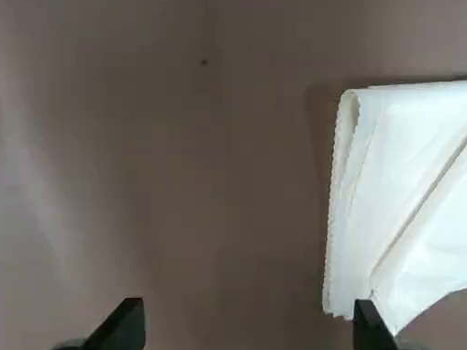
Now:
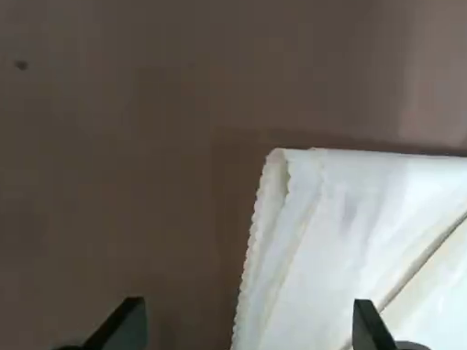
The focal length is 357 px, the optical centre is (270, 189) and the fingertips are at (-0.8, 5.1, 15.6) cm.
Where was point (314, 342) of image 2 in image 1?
[381, 223]
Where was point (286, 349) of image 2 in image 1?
[364, 230]
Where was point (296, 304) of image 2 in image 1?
[367, 198]
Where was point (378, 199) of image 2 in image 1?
[418, 117]
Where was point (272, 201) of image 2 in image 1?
[346, 126]
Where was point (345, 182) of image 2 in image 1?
[395, 108]
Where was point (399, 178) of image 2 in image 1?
[432, 101]
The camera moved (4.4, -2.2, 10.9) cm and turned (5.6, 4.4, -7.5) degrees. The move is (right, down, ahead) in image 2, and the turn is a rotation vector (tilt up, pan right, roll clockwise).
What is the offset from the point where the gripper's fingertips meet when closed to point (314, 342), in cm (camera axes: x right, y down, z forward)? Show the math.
Same point in image 1: (381, 223)
Lens distortion: small
Without the rotation = (381, 223) rotated by (-5.6, -4.4, 7.5) degrees = (346, 270)
Disparity in y = 270 - 342 = -72 px
Pixels from centre = 270 - 189 = 81 px
Depth = (focal length * move down - pixels from centre * move ahead) / disparity = (357 * (-2.2) - 81 * 10.9) / (-72) = (-785.4 - 882.9) / (-72) = -1668.3 / (-72) = 23.2 cm
Right of the camera = (x - centre x) * depth / focal length = (314 - 270) * 23.2 / 357 = 2.9 cm
Down from the camera = (y - centre y) * depth / focal length = (342 - 189) * 23.2 / 357 = 9.9 cm
Offset = (right, down, depth) - fingertips = (2.9, 9.9, 23.2) - (-0.8, 5.1, 15.6) = (3.7, 4.8, 7.6) cm
Would closing now pinch that exact spot? no
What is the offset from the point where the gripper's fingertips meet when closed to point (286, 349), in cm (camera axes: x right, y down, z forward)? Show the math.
Same point in image 1: (364, 230)
Lens distortion: small
Without the rotation = (364, 230) rotated by (-5.6, -4.4, 7.5) degrees = (328, 275)
Disparity in y = 275 - 349 = -74 px
Pixels from centre = 275 - 189 = 86 px
Depth = (focal length * move down - pixels from centre * move ahead) / disparity = (357 * (-2.2) - 86 * 10.9) / (-74) = (-785.4 - 937.4) / (-74) = -1722.8 / (-74) = 23.3 cm
Right of the camera = (x - centre x) * depth / focal length = (286 - 270) * 23.3 / 357 = 1.0 cm
Down from the camera = (y - centre y) * depth / focal length = (349 - 189) * 23.3 / 357 = 10.4 cm
Offset = (right, down, depth) - fingertips = (1.0, 10.4, 23.3) - (-0.8, 5.1, 15.6) = (1.8, 5.3, 7.7) cm
Would closing now pinch that exact spot? no
